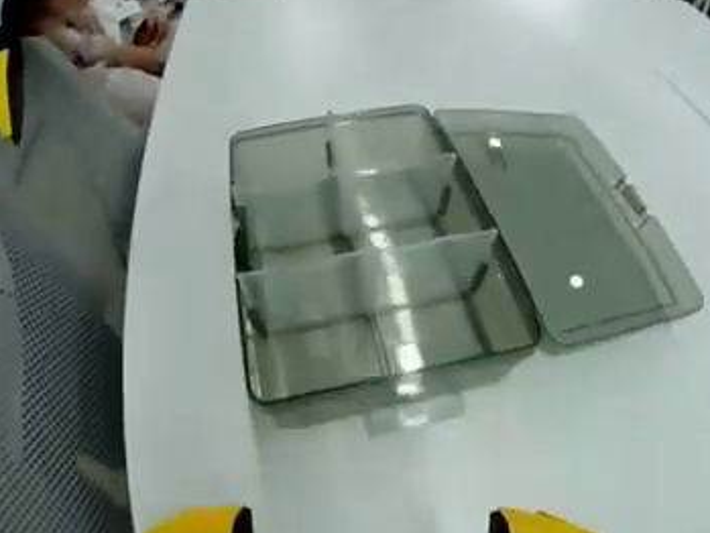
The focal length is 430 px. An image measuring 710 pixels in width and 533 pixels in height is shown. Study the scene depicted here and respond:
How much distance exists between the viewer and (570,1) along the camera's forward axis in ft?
1.727

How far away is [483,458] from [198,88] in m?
0.368

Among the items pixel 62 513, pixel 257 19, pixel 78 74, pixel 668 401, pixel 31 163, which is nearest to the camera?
pixel 62 513

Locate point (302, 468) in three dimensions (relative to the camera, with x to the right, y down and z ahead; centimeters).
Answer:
(-2.4, 8.7, 17.0)

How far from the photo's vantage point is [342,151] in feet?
0.832

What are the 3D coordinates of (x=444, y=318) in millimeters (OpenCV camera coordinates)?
(44, 25, 210)

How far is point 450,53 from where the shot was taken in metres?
0.374

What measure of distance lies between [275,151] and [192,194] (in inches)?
2.76

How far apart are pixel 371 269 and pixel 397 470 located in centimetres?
8.7

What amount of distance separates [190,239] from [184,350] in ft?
0.243

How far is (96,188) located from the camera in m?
0.270

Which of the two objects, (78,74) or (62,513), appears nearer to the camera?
(62,513)

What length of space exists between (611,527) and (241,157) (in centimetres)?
26.7

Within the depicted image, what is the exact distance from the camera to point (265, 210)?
0.216 metres

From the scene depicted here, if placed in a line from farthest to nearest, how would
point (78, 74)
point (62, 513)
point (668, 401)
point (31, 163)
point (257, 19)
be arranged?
point (257, 19) → point (78, 74) → point (31, 163) → point (668, 401) → point (62, 513)

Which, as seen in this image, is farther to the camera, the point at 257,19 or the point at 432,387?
the point at 257,19

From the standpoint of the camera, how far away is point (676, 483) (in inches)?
5.95

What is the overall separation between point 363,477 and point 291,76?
1.060 feet

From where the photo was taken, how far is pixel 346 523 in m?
0.156

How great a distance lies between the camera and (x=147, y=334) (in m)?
0.210

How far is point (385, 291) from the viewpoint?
0.198 metres

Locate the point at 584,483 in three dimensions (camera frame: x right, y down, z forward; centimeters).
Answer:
(10.6, 9.7, 15.8)

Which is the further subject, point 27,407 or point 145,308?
point 145,308
